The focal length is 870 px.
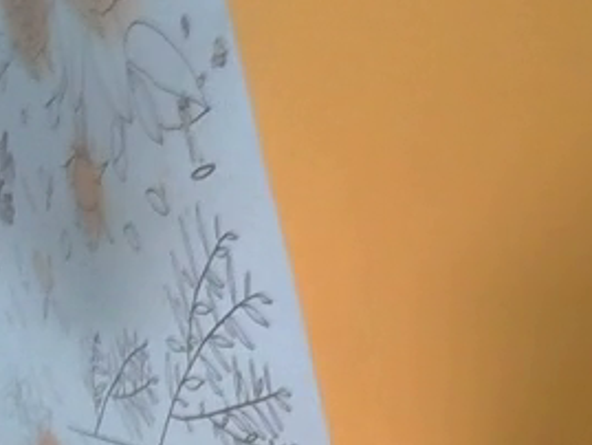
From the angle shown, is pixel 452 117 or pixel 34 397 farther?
pixel 34 397

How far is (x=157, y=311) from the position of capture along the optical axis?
15.2 centimetres

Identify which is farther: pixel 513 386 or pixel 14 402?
pixel 14 402

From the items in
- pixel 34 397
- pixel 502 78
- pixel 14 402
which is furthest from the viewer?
pixel 14 402

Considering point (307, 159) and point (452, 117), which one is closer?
point (452, 117)

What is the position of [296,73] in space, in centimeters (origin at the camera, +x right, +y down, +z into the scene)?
(0.0, -1.6, 9.8)

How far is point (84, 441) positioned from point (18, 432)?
0.077 meters

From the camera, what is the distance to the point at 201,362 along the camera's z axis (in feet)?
0.458

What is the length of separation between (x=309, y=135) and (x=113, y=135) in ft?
0.198

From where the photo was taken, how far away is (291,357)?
113 mm

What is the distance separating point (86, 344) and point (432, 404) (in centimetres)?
12.1

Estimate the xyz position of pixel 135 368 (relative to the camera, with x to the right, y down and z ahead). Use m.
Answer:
(-0.030, 0.028, 0.168)

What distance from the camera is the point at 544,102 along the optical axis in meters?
0.067

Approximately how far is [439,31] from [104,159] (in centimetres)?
9.2

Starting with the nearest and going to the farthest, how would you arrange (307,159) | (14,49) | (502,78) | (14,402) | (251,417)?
(502,78) → (307,159) → (251,417) → (14,49) → (14,402)

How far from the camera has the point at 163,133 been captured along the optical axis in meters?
0.133

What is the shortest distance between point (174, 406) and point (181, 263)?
0.031 metres

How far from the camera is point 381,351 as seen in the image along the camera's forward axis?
94 mm

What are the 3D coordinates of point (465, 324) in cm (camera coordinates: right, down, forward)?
(1.6, 1.0, 8.1)

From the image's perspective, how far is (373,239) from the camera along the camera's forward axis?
9.2 centimetres

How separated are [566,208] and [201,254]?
0.237ft

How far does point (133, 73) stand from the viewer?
0.138 metres

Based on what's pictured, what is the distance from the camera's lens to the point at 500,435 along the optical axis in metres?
0.079
